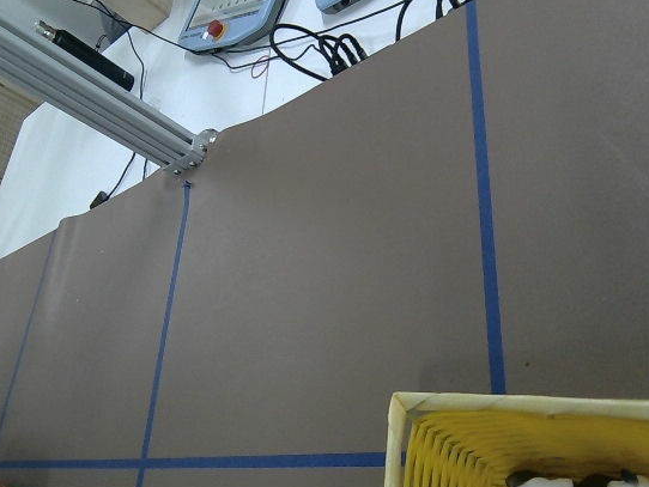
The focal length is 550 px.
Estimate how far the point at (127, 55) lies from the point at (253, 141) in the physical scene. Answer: 877 mm
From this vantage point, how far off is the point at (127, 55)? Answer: 1371 mm
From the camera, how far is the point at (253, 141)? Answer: 673 mm
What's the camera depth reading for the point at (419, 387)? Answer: 408 mm
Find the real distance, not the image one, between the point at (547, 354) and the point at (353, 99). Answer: 332 mm
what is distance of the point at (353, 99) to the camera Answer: 579 mm
